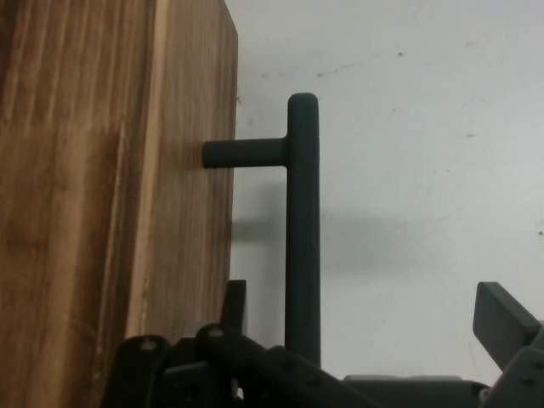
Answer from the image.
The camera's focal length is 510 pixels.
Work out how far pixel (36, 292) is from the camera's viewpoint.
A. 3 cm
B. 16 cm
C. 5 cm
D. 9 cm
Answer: B
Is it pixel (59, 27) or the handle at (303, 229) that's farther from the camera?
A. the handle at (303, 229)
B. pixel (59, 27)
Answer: A
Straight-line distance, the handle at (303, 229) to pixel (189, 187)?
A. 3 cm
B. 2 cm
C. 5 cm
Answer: C
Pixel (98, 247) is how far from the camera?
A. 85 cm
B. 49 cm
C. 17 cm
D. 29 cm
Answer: C
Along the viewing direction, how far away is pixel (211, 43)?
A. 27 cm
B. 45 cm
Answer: A
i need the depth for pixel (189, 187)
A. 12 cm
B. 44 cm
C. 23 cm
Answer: C
